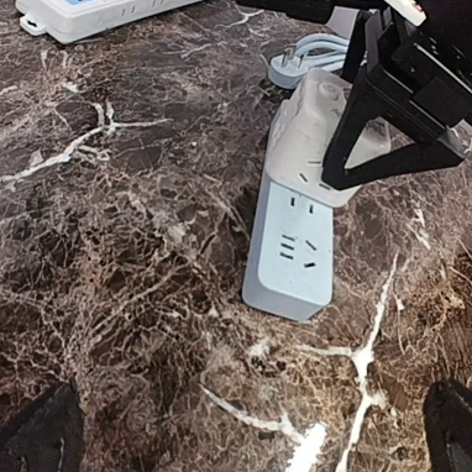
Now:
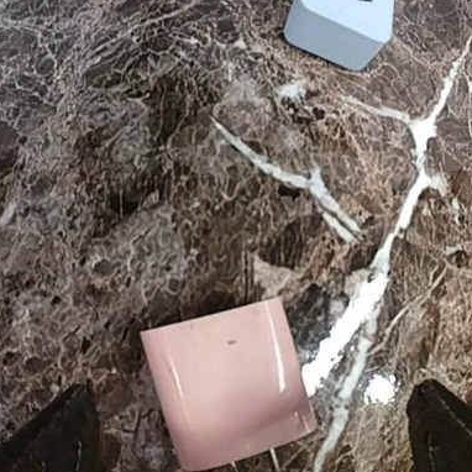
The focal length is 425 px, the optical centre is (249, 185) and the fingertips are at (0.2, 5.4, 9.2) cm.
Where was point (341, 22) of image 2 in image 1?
[292, 294]
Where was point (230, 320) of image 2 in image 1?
out of view
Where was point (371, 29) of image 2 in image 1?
[316, 294]
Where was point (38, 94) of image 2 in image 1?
[54, 372]
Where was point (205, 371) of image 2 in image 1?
out of view
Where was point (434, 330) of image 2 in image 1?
out of view
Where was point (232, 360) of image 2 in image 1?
out of view
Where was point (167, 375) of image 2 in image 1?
out of view
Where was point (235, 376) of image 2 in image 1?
out of view
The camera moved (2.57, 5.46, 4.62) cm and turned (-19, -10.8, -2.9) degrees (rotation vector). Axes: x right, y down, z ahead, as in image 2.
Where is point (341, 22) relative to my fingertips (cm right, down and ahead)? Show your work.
Match in image 1: (292, 294)
Lens distortion: too large to triangulate
Estimated depth ≈ 16.3 cm
Right of the camera ≈ 3.8 cm
Down from the camera ≈ -6.7 cm
From the fingertips = (right, down, depth) − fingertips = (3.8, -6.7, 16.3) − (0.2, 5.4, 9.2) = (3.6, -12.1, 7.1) cm
Between the fingers? no
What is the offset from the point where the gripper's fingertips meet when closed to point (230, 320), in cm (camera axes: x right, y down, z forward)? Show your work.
Match in image 1: out of view, so can't triangulate
Estimated depth ≈ 11.1 cm
Right of the camera ≈ -0.5 cm
Down from the camera ≈ 3.7 cm
From the fingertips = (right, down, depth) − fingertips = (-0.5, 3.7, 11.1) − (0.2, 5.4, 9.2) = (-0.7, -1.7, 1.9) cm
Between the fingers? no
